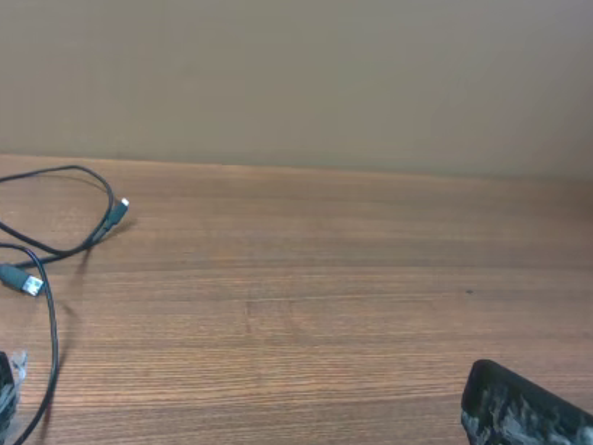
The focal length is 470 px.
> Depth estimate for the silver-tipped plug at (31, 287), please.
approximately 13.8 in
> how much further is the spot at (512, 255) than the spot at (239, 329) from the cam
approximately 7.0 in
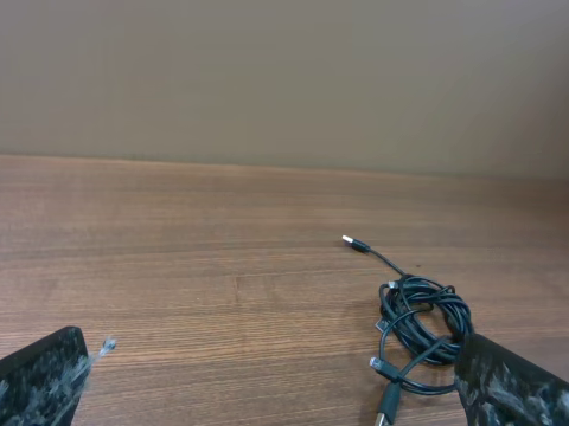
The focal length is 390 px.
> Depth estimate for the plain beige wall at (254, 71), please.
approximately 22.5 in
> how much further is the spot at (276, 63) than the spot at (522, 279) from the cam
approximately 4.4 in
